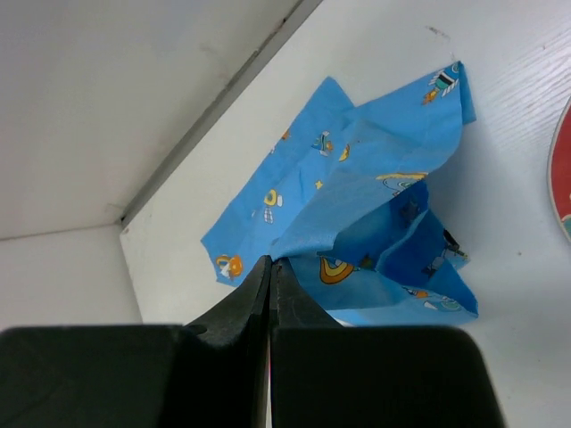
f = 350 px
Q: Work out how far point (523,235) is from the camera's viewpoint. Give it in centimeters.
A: about 27.8 centimeters
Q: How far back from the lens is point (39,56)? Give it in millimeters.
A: about 385 millimeters
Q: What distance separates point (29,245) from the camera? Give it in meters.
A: about 0.778 meters
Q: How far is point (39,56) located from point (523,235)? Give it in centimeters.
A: about 51.2 centimeters
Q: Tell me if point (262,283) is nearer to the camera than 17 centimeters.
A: yep
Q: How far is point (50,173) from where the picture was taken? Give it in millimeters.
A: about 601 millimeters
